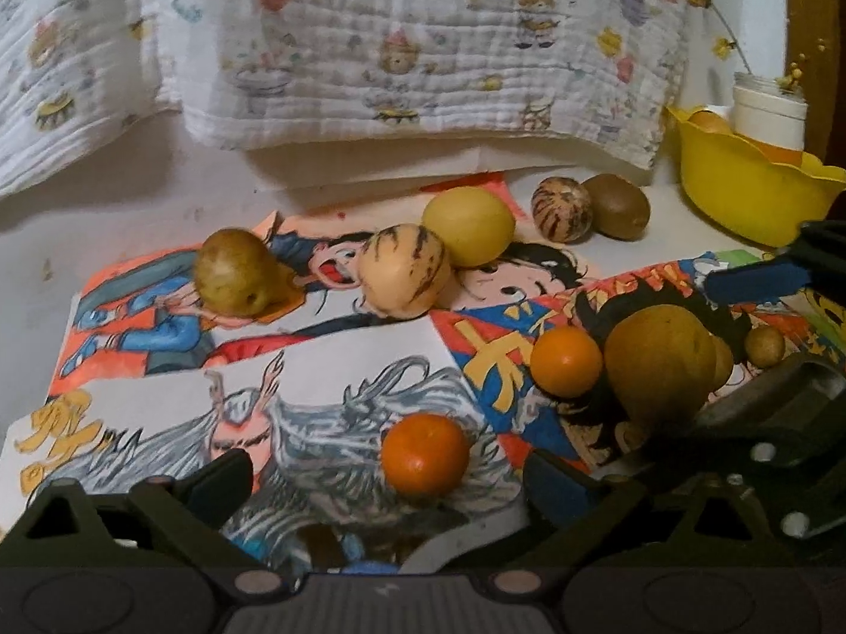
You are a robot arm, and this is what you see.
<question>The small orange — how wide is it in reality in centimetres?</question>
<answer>The true width of the small orange is 3.4 centimeters.</answer>
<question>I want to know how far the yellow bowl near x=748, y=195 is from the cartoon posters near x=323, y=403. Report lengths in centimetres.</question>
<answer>Measured point to point, the yellow bowl and the cartoon posters are 39.1 centimeters apart.</answer>
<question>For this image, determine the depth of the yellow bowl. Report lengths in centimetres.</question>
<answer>The yellow bowl lies at roughly 27.7 centimeters from the camera.</answer>
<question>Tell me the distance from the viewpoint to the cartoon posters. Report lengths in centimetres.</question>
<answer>The camera depth at the cartoon posters is 20.4 centimeters.</answer>
